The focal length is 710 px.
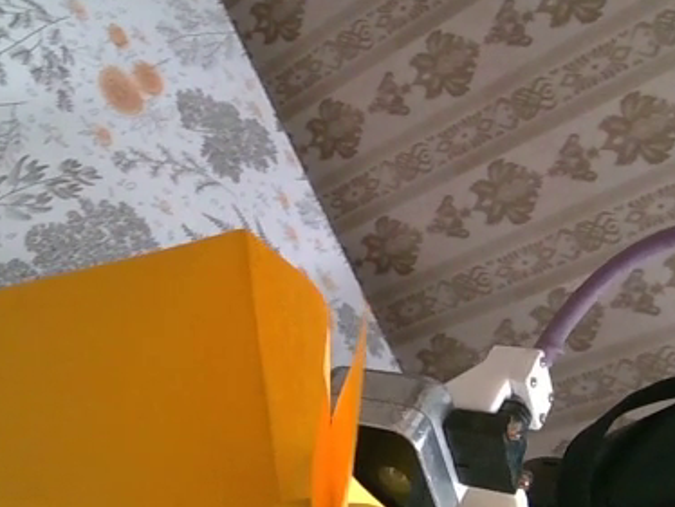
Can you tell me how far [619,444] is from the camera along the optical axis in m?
0.255

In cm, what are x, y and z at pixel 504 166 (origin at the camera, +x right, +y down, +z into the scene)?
(16.3, -8.4, 69.8)

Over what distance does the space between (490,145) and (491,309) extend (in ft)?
0.549

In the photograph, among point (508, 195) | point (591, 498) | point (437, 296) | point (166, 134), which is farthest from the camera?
point (437, 296)

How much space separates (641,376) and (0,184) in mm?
580

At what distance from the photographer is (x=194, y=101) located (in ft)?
1.982

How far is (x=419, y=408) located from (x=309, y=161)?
2.052ft

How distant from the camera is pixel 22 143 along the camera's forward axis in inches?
16.85

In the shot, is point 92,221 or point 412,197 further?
point 412,197

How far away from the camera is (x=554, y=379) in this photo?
0.715 meters

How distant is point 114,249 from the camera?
0.456m

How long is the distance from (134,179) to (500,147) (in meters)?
0.366

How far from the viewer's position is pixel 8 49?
45.0cm

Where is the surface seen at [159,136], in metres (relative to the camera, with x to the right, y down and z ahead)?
(-0.138, -0.091, 0.545)

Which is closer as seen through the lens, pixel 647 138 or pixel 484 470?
pixel 484 470

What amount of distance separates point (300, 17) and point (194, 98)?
216mm

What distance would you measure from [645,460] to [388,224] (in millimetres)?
534

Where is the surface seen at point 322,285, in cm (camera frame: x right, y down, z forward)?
(-1.5, 3.1, 65.6)

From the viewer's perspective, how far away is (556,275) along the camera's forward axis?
695 millimetres

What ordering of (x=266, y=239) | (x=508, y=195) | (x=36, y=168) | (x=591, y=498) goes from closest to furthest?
(x=591, y=498), (x=36, y=168), (x=266, y=239), (x=508, y=195)

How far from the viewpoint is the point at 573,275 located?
689mm

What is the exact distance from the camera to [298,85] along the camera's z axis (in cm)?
78.1

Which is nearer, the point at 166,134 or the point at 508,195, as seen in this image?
the point at 166,134
